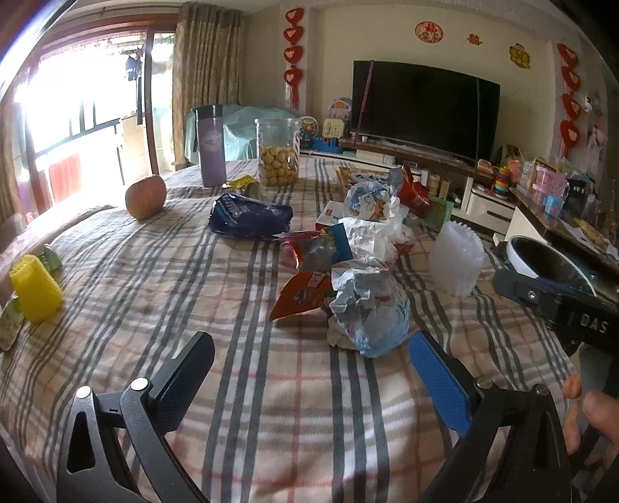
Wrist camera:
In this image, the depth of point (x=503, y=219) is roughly 131.9 cm.
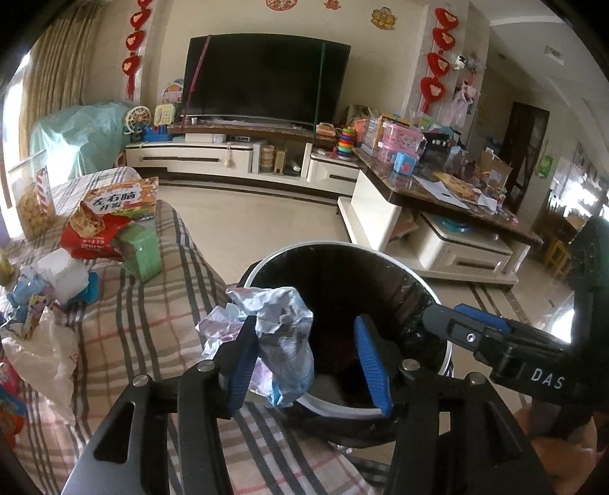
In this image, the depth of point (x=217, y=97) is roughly 130.9 cm.
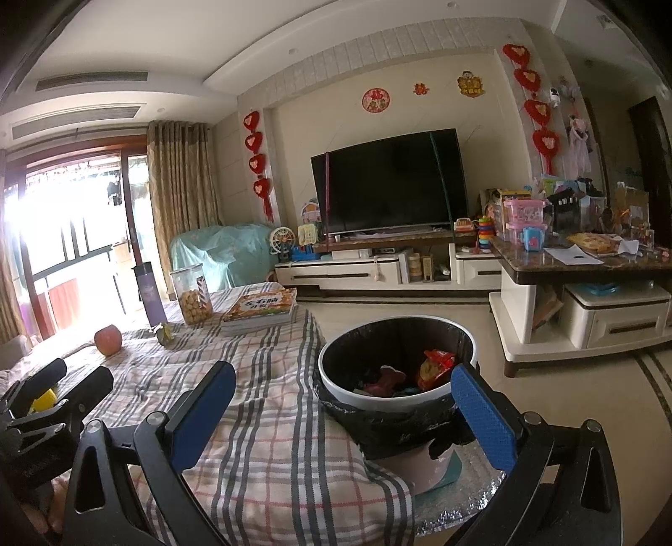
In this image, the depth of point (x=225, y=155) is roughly 259.4 cm.
